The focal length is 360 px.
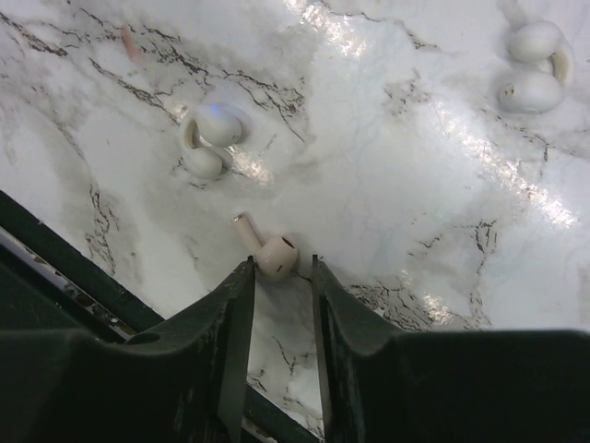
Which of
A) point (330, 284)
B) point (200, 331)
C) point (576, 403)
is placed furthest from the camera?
point (330, 284)

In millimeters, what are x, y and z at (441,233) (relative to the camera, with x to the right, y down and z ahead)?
(56, 4, 141)

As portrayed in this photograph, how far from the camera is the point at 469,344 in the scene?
3.4 centimetres

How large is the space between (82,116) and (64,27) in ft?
0.111

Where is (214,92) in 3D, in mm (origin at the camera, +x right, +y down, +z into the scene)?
(-32, -50, 139)

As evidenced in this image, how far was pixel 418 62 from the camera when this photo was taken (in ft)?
0.413

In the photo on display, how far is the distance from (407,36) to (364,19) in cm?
1.6

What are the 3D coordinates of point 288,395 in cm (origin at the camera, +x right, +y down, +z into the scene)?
(-0.4, 8.2, 17.2)

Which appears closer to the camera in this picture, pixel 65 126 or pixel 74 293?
pixel 65 126

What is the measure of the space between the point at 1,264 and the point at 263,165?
5.73 inches

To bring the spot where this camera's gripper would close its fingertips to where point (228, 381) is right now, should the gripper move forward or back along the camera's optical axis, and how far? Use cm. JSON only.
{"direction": "back", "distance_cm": 6.1}

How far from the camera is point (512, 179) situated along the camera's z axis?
0.132 metres

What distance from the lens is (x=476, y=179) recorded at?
0.134 meters

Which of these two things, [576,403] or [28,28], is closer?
[576,403]

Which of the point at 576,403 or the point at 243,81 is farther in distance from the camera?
the point at 243,81

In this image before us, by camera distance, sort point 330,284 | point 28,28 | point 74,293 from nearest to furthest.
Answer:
point 330,284, point 28,28, point 74,293

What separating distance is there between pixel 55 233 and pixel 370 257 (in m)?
0.145

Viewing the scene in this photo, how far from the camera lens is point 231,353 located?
0.092m

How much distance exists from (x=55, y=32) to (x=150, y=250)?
94mm

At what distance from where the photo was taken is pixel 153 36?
13.6 centimetres

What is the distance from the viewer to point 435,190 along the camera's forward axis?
0.137 meters

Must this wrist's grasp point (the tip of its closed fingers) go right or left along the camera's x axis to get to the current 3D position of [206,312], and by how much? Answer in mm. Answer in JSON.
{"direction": "left", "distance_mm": 17}

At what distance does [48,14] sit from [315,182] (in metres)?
0.123

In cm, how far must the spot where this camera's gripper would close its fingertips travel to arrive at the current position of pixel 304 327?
3.0

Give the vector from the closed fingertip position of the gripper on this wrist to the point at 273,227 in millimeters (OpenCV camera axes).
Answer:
(-4, -18, 1)

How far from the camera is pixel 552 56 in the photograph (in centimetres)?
11.9

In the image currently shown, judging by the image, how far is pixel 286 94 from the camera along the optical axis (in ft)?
0.443
